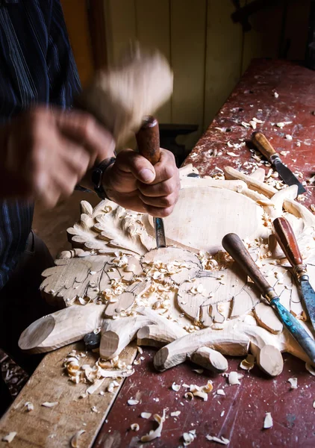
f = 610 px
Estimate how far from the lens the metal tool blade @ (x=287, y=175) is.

approximately 115.5 cm

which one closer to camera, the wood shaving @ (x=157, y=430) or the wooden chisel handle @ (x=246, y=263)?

the wood shaving

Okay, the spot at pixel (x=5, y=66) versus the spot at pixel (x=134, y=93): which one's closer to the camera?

the spot at pixel (x=134, y=93)

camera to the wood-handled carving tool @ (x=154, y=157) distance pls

approximately 89.0 cm

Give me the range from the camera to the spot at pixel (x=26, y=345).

approximately 83.3 cm

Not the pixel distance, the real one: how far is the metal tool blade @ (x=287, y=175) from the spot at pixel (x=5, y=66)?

approximately 54.9 cm

